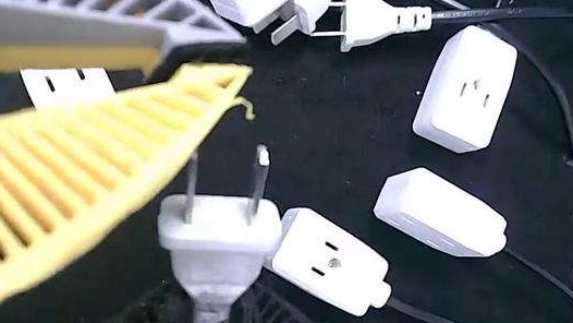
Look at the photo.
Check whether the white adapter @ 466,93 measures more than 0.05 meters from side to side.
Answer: No
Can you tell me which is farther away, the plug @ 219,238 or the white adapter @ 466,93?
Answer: The white adapter
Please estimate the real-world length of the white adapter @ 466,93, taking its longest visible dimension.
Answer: 0.053 meters
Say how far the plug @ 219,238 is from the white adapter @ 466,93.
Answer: 0.162 meters
